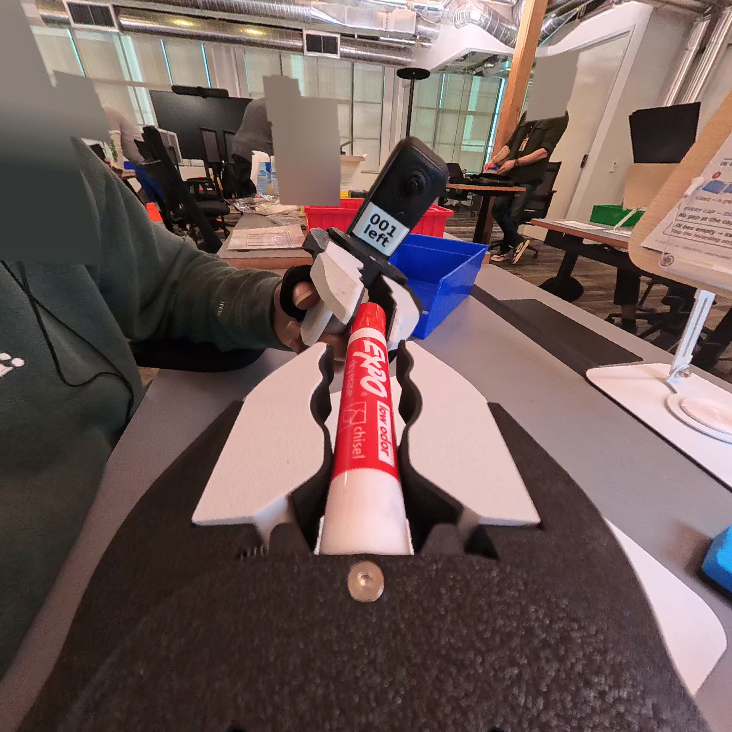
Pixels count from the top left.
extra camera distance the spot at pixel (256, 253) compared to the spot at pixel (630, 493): 525 millimeters.
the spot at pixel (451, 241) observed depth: 661 millimeters.
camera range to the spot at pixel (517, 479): 70 millimeters.
